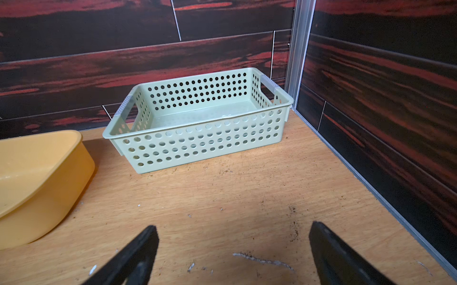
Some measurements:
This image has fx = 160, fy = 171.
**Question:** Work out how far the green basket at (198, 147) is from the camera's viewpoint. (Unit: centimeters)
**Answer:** 27.8 cm.

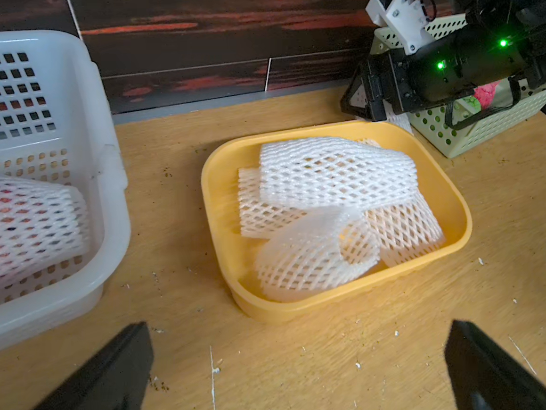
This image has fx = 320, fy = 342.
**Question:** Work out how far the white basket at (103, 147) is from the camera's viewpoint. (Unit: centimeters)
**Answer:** 22.8 cm.

